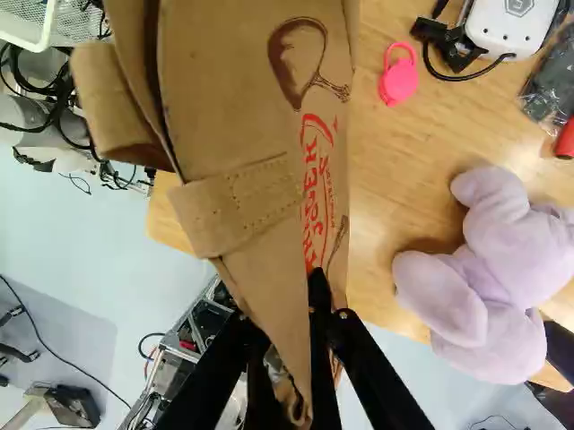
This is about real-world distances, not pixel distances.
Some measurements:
| spatial distance the spot at 459,50 to the spot at 398,158 | 157mm |
| viewer distance to the spot at 65,361 | 1470mm |
| point-to-point distance the spot at 400,20–the spot at 65,361 | 2478mm |
| distance between the spot at 59,323 and the spot at 494,119 | 2277mm |
| the spot at 398,158 depth | 356mm |
| the spot at 494,119 depth | 331mm |
| the spot at 459,50 camera depth | 288mm |
